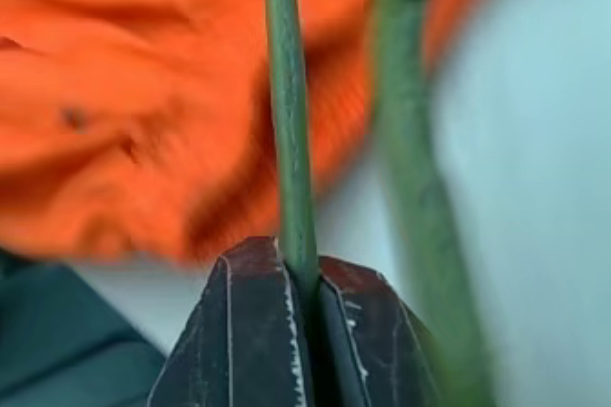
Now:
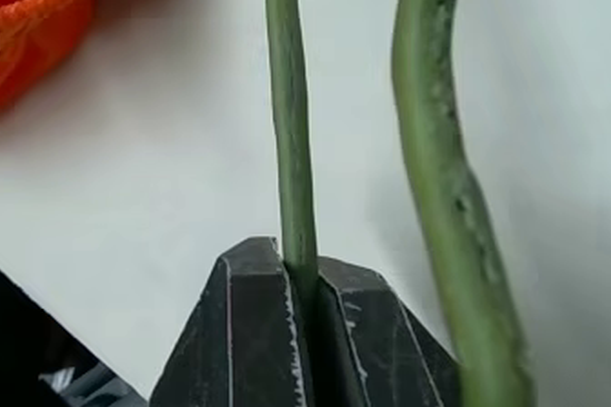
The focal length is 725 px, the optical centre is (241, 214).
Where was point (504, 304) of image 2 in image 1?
on the gripper
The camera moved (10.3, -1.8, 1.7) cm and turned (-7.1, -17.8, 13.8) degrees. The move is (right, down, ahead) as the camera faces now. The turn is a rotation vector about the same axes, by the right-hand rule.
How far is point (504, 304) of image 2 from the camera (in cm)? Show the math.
In image 1: it moves with the camera, so can't triangulate
Depth ≈ 5.4 cm
